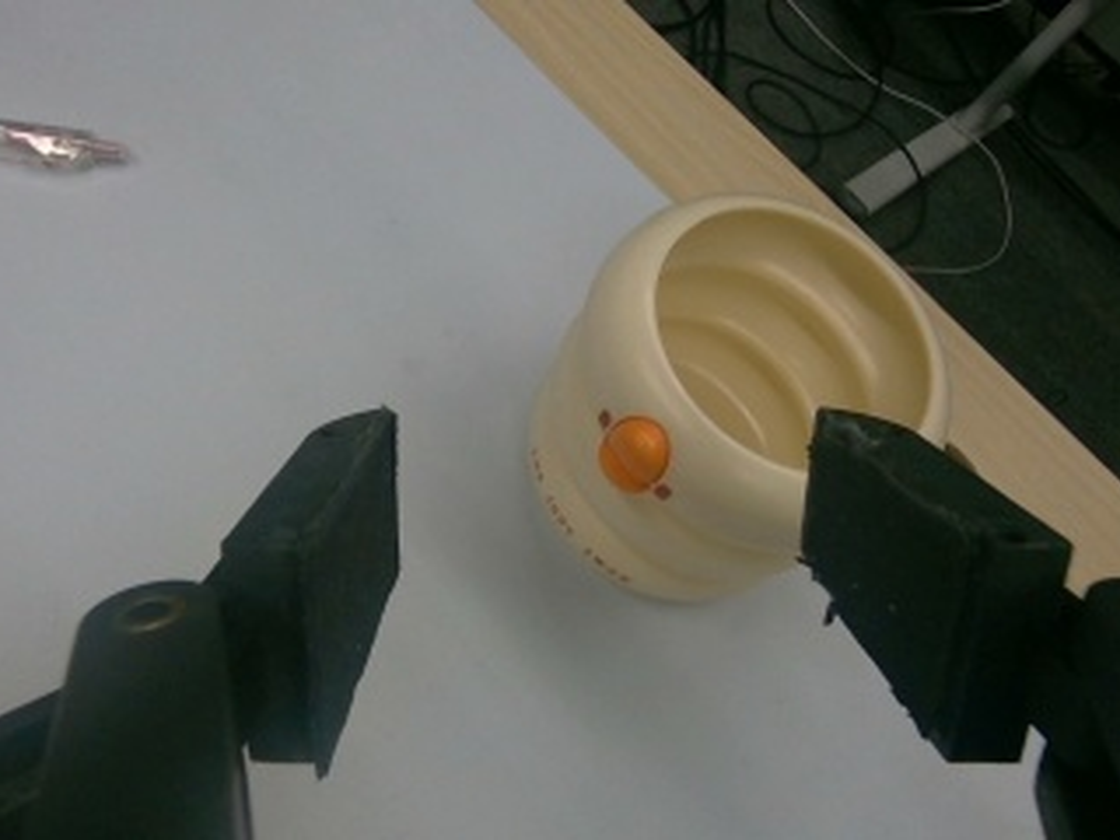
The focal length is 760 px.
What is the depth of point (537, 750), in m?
0.232
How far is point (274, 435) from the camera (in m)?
0.253
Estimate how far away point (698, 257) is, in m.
0.224
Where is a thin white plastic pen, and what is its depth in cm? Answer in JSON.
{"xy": [64, 148], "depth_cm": 27.6}
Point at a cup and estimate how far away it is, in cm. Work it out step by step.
Location: (750, 323)
Edge pixels: (558, 526), (884, 255)
Size in the image = √((884 - 558)² + (526 - 255)²) = 424 px
Real size ≈ 12.8 cm
Distance from the camera = focal length · real size / size in the image = 760 · 12.8 / 424 = 22.9 cm
